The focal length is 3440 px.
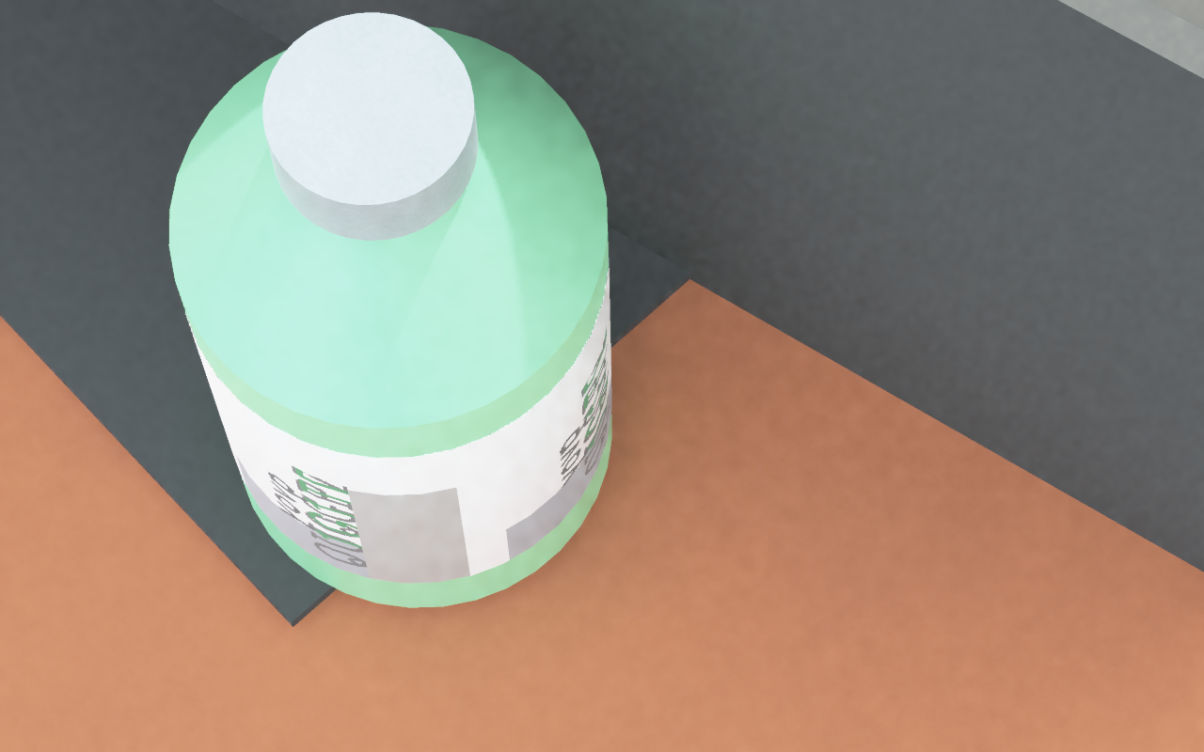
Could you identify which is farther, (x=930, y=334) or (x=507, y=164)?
(x=930, y=334)

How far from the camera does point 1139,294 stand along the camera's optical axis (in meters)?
0.523

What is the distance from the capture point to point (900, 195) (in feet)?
1.778

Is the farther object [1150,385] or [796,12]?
[1150,385]

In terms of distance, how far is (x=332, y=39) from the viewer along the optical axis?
0.492 meters

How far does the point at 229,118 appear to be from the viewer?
524 millimetres

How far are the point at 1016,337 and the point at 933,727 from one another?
7.6cm

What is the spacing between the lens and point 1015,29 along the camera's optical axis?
472 mm

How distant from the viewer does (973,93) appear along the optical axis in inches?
19.53

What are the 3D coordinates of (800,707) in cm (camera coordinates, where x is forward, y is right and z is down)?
(59.9, 3.4, 5.8)

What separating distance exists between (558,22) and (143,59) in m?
0.112

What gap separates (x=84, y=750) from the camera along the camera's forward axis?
598 mm

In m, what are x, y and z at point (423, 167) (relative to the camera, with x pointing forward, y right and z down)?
(0.484, -0.025, -0.029)

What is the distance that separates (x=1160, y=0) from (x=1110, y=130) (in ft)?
0.553

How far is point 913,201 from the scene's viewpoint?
1.774 ft

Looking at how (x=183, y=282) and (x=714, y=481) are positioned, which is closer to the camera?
(x=183, y=282)

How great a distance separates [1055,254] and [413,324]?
0.100 meters
